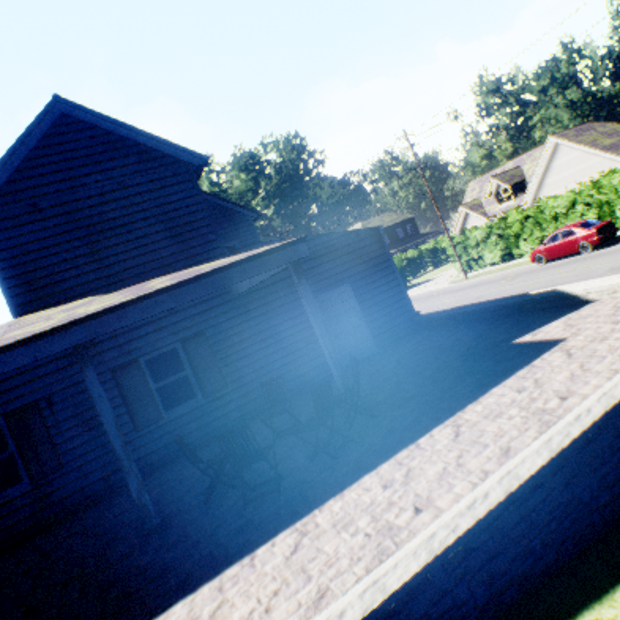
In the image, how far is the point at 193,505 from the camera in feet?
28.6

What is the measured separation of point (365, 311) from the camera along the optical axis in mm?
15552

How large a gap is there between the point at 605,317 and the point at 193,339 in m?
9.56

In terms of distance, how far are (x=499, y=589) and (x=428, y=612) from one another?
0.71 m

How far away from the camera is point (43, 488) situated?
11.9m

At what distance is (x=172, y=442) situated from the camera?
42.8 ft

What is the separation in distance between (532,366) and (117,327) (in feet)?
21.5

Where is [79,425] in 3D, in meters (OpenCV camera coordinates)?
(-5.27, 2.60, 12.33)

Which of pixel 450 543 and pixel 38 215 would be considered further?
pixel 38 215

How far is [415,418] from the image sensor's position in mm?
8001

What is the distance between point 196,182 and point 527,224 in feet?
85.0

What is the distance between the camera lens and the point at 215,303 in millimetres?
13826

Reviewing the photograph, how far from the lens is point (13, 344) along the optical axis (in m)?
7.48

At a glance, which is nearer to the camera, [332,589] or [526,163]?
[332,589]

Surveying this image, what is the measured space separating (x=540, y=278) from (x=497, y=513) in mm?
22360

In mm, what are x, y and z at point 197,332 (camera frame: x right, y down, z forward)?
(-2891, 528, 13571)

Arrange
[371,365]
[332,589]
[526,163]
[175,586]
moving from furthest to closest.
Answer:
1. [526,163]
2. [371,365]
3. [175,586]
4. [332,589]

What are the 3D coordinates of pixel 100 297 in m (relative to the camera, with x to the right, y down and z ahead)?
(-4.15, -0.29, 10.41)

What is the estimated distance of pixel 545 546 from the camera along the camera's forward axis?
447 centimetres

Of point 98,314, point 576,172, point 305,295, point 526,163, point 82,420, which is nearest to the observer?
point 98,314

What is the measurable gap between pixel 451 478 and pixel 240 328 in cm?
915

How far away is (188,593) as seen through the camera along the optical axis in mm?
5866

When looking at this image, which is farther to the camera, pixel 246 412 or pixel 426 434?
pixel 246 412
